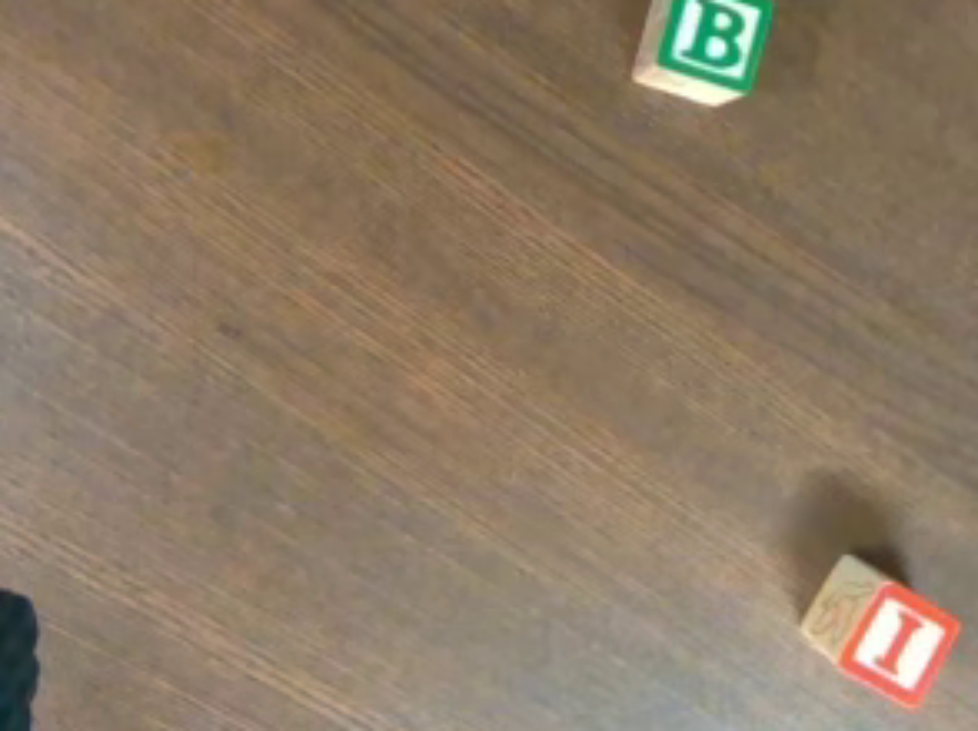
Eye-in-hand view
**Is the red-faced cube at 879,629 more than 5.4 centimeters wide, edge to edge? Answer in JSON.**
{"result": false}

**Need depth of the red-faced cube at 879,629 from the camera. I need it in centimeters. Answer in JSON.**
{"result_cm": 32.7}

